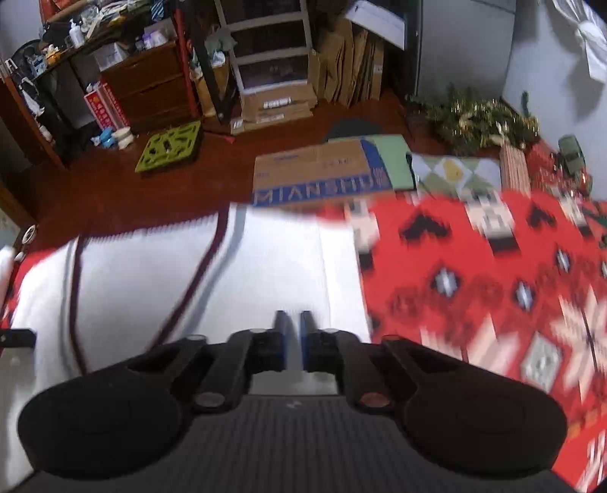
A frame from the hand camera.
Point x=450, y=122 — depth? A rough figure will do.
The distance between the lens and point x=450, y=122 is 94 centimeters.
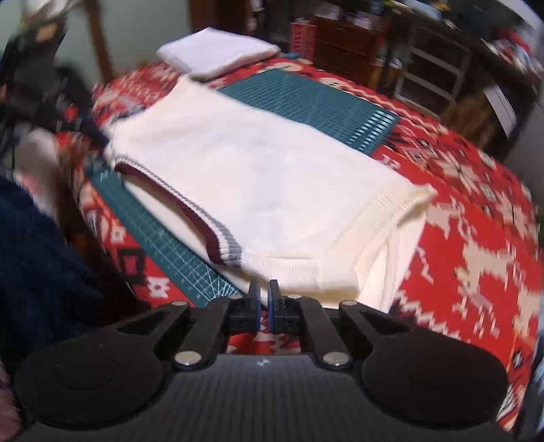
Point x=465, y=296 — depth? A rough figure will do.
The distance between the lens and point x=465, y=296 is 20 centimeters.
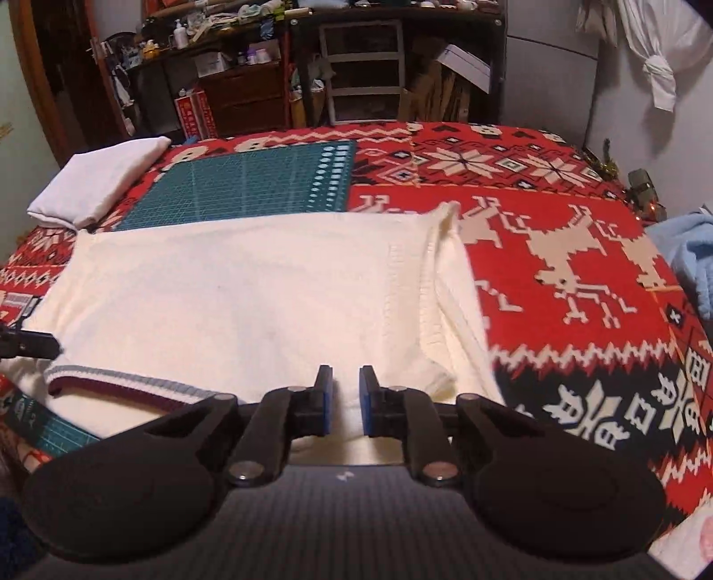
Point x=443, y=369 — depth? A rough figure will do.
The distance between the lens and point x=443, y=369 is 15 centimeters.
